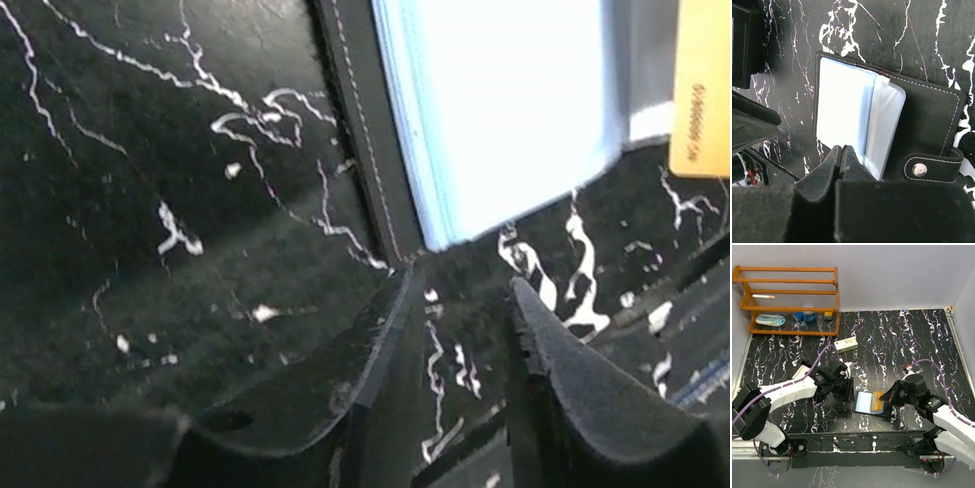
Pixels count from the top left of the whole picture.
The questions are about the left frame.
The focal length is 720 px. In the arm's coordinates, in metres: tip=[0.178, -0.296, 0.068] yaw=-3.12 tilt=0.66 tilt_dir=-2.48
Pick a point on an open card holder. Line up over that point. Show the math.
Open card holder: pixel (475, 44)
Spot straight below the gripper: (356, 189)
Error right in the image ~ 0.030 m
Error up in the image ~ 0.036 m
Image right, in the arm's axes = (cos(yaw), sin(yaw)) = (cos(-3.12), sin(-3.12)) = (-1.000, -0.022)
Image up, in the arm's axes = (-sin(yaw), cos(yaw)) = (0.022, -1.000)
Move = error right * image right + error up * image up = 0.030 * (-1.000, -0.022) + 0.036 * (0.022, -1.000) = (-0.029, -0.037) m
Goal = tip + move = (0.178, -0.296) + (-0.029, -0.037) = (0.149, -0.333) m
Length of the move = sqrt((-0.029)**2 + (-0.037)**2) = 0.047 m
Lined up before the move (within 0.02 m)? 0.047 >= 0.02, so no
